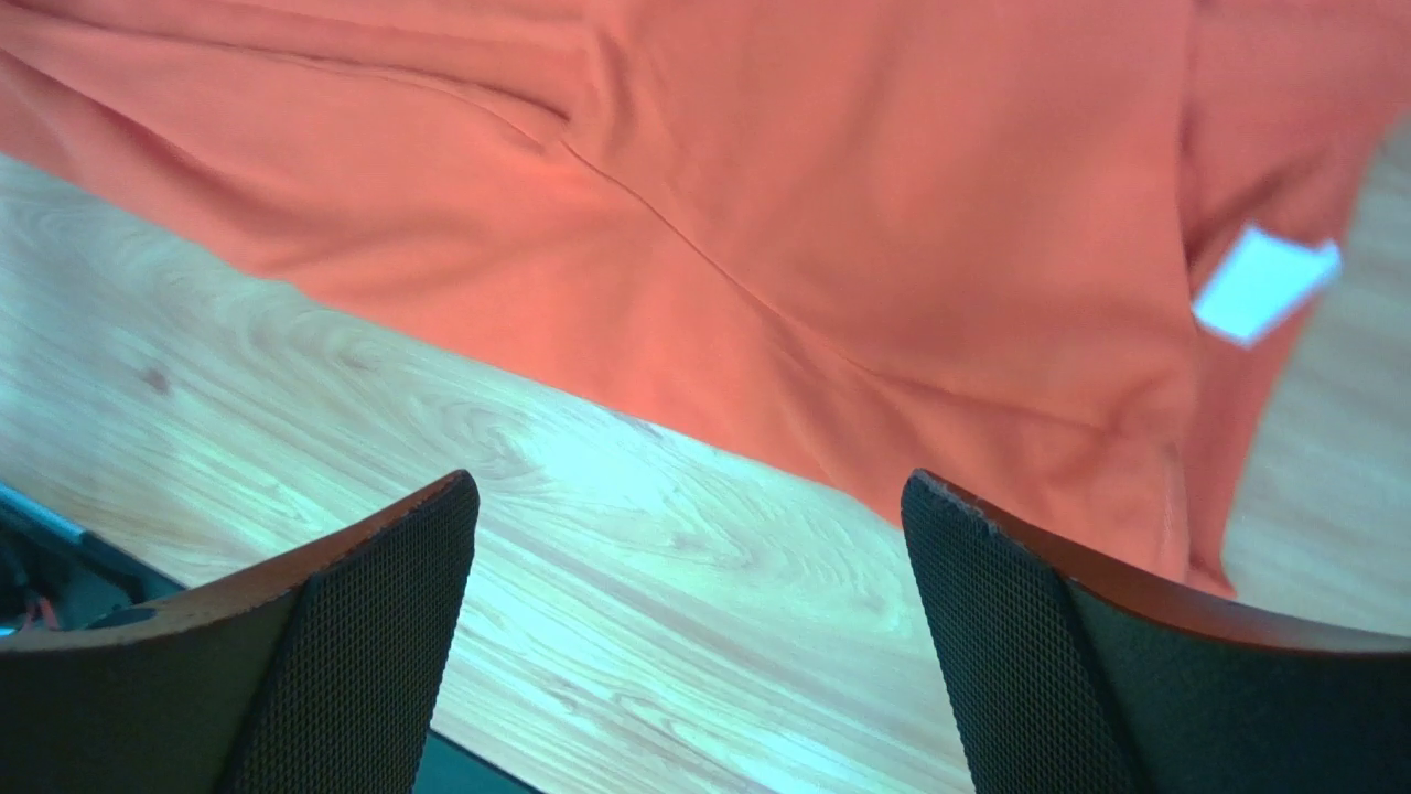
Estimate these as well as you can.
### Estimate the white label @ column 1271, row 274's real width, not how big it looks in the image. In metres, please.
0.024 metres.

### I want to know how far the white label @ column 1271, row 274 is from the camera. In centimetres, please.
19.6 centimetres.

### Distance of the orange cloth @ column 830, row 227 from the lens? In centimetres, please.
23.1 centimetres.

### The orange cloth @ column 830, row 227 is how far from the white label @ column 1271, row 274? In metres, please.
0.124 metres.

